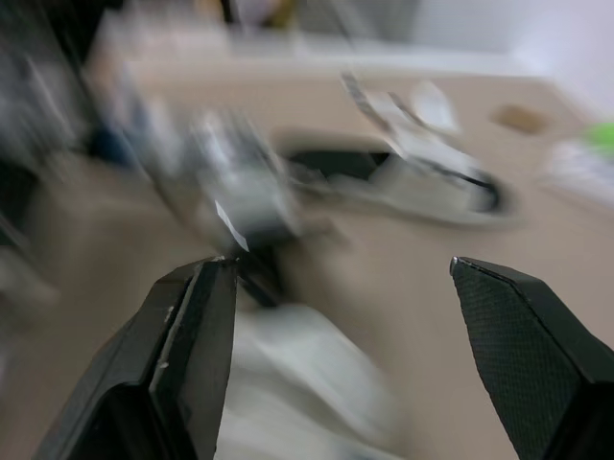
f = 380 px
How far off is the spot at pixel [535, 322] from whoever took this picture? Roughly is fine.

The distance from the camera to the spot at pixel [535, 322] is 3 inches.

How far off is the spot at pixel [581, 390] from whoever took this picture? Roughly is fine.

The distance from the camera to the spot at pixel [581, 390] is 2 inches.

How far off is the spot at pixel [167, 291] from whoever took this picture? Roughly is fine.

The distance from the camera to the spot at pixel [167, 291] is 3 inches.

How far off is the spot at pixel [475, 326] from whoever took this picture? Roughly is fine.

The distance from the camera to the spot at pixel [475, 326] is 4 inches.

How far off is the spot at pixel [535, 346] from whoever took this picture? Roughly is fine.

The distance from the camera to the spot at pixel [535, 346] is 3 inches.

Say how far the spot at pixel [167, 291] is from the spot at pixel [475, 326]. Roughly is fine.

The real-world distance between the spot at pixel [167, 291] and the spot at pixel [475, 326] is approximately 3 inches.

